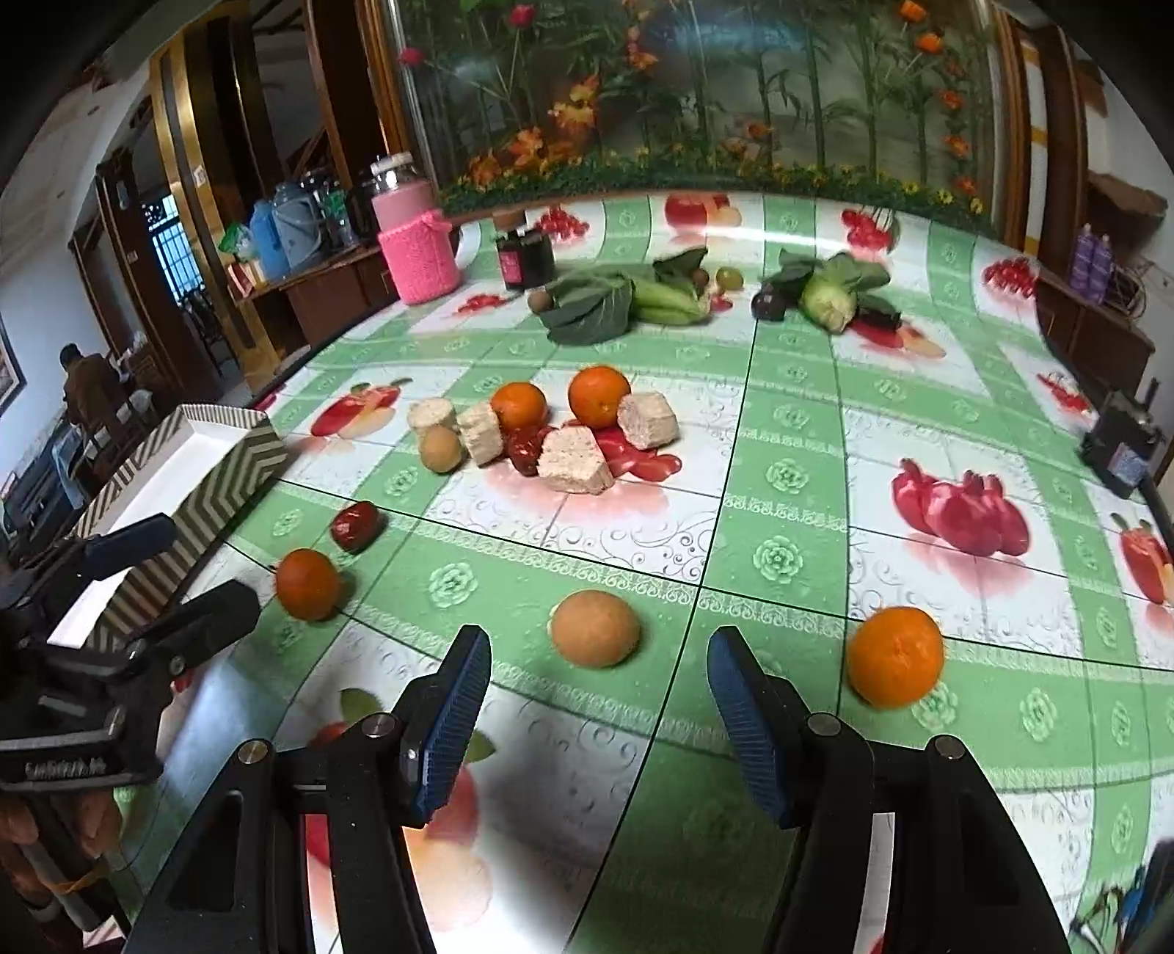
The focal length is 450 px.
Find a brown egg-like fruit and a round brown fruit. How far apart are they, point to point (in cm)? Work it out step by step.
Brown egg-like fruit: at (593, 624), depth ~ 13.8 cm
Round brown fruit: at (307, 581), depth ~ 16.2 cm
Gap across the image ~ 12.0 cm
Depth gap = 16.2 - 13.8 = 2.4 cm
Total distance = sqrt(gap across the image**2 + depth gap**2) = sqrt(12.0**2 + 2.4**2) = 12.2 cm
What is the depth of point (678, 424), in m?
0.23
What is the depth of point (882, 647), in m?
0.11
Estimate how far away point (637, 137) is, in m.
0.90
